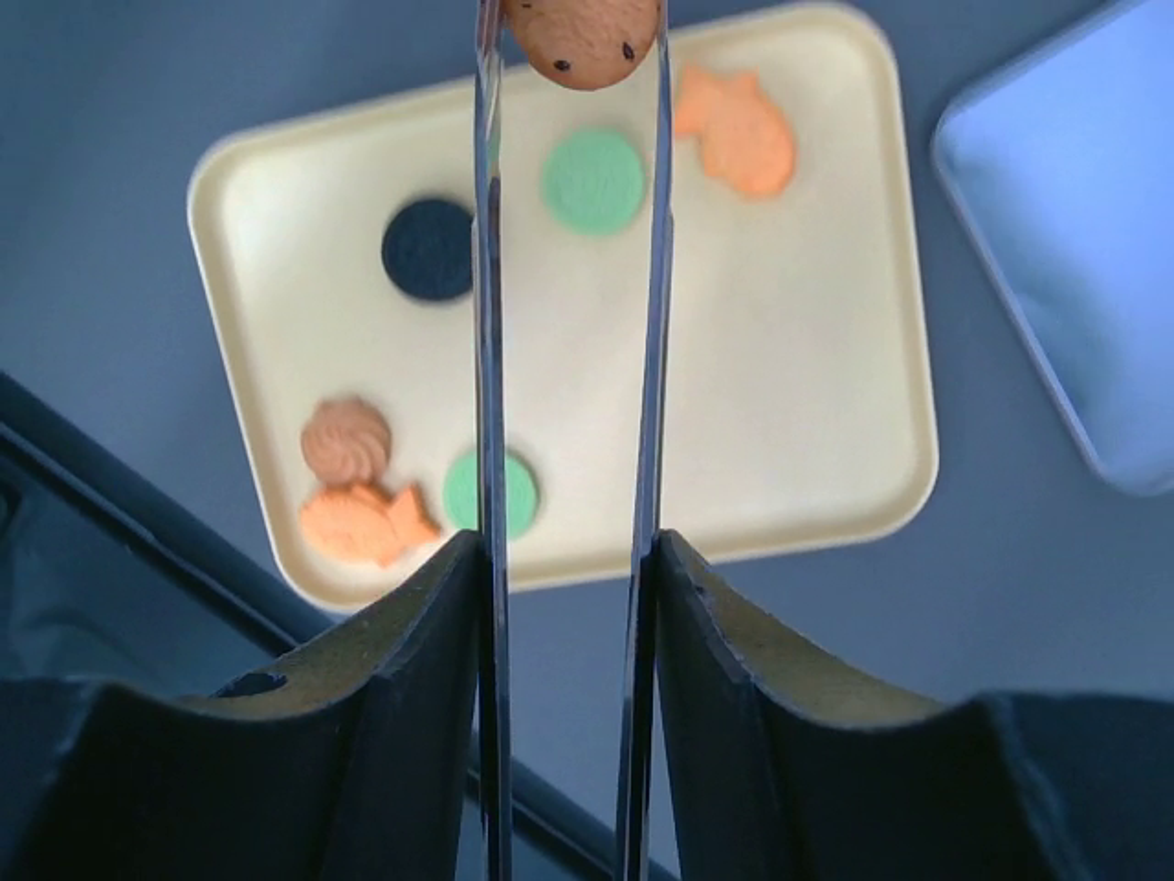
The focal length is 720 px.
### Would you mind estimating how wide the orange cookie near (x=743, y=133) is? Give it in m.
~0.049 m

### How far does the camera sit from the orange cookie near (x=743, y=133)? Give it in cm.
~28.7 cm

